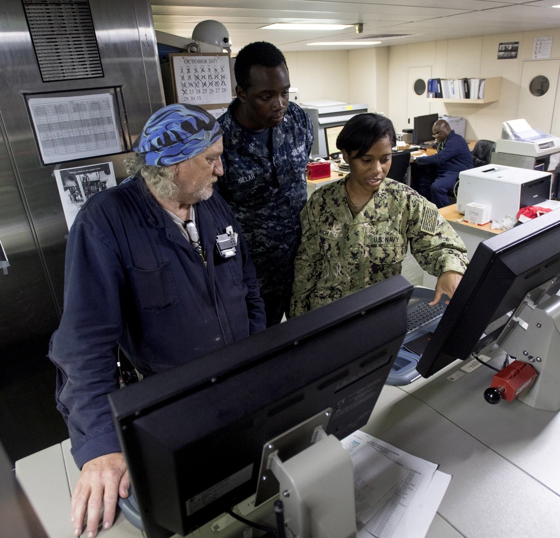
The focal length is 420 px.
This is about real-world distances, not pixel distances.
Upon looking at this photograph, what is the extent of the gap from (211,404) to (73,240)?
70cm

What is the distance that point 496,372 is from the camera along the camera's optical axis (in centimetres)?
124

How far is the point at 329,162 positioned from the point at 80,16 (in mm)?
3079

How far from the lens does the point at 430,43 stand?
641cm

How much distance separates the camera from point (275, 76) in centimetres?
161

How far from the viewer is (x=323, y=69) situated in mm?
7250

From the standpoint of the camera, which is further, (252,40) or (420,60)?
(420,60)

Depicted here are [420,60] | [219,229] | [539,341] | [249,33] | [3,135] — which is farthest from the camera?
[420,60]

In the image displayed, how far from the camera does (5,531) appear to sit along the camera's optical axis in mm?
1309

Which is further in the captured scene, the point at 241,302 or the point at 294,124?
the point at 294,124

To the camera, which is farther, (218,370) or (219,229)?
(219,229)

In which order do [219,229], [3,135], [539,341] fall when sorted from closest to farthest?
1. [539,341]
2. [219,229]
3. [3,135]

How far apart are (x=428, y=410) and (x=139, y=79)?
1.70 meters

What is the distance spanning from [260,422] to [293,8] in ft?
9.30

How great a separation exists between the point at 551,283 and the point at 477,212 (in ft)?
6.24

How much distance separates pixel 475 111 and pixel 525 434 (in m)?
6.18

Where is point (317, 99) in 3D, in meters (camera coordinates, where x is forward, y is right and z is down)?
(7.41, 0.65, -2.98)

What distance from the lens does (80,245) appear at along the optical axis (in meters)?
1.06

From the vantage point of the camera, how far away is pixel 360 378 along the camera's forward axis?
2.47 ft

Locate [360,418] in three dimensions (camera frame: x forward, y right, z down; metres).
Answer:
(0.87, 0.17, 0.31)

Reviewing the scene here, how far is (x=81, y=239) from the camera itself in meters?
1.06

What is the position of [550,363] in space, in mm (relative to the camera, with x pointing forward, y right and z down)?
(1081, 691, 243)

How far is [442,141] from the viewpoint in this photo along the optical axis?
5.09m
